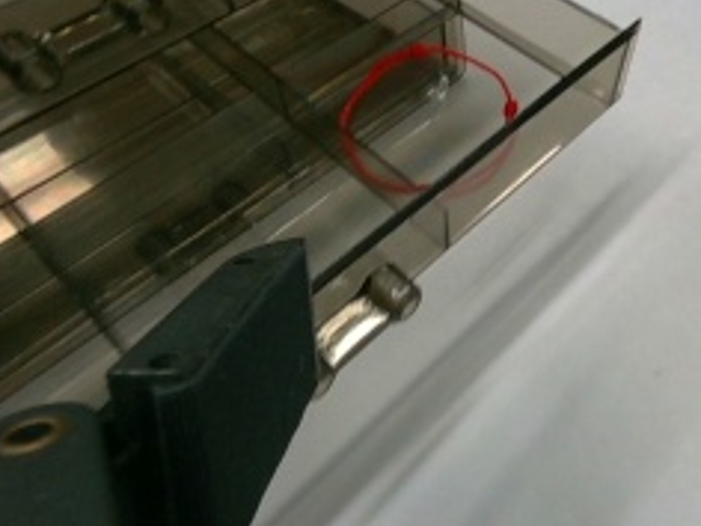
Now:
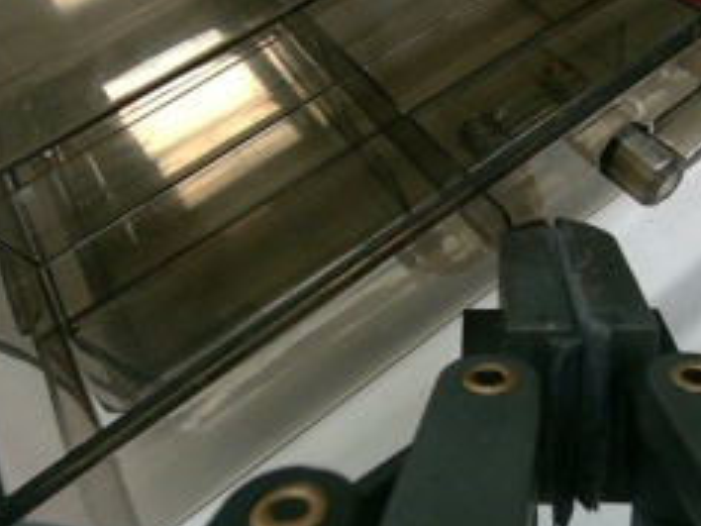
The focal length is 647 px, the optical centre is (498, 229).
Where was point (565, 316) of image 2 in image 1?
on the gripper
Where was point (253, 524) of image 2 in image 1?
on the gripper
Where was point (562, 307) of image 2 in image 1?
on the gripper
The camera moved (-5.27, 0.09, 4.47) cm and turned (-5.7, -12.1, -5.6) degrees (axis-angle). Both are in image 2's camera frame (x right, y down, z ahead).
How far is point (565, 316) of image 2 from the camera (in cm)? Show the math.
In image 1: it moves with the camera, so can't triangulate
Depth by eye: about 8.0 cm
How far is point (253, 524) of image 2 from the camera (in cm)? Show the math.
In image 1: it moves with the camera, so can't triangulate
Depth by eye: about 5.4 cm
